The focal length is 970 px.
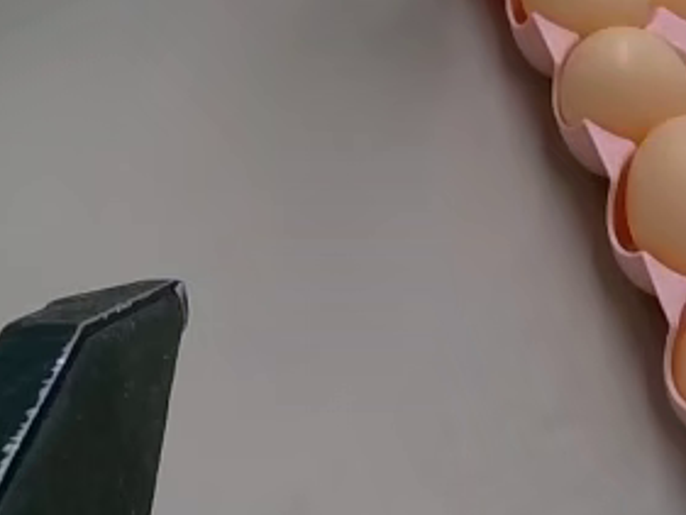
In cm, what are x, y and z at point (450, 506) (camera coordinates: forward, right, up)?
(22.8, 2.6, -5.9)

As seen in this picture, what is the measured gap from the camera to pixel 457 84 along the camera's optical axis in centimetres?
32.6

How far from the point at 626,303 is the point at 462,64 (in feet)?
0.343

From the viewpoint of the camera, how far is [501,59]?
0.339 m

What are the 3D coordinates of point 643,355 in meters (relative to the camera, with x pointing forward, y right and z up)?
(0.271, 0.086, -0.028)

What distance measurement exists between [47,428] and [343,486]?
166mm

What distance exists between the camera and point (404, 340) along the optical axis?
256 millimetres

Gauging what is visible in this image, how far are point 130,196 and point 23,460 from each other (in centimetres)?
21.0

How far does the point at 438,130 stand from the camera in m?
0.310

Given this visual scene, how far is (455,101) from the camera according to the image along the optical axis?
32.1 centimetres

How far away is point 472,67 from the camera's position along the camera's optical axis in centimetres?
33.4

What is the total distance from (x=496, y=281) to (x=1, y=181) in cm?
13.8

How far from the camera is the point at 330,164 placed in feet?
0.952

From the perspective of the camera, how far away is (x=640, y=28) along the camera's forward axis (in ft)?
1.011

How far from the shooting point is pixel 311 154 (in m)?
0.291

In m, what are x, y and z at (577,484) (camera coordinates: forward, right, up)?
(0.239, 0.059, -0.057)

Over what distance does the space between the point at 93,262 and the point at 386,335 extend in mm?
78
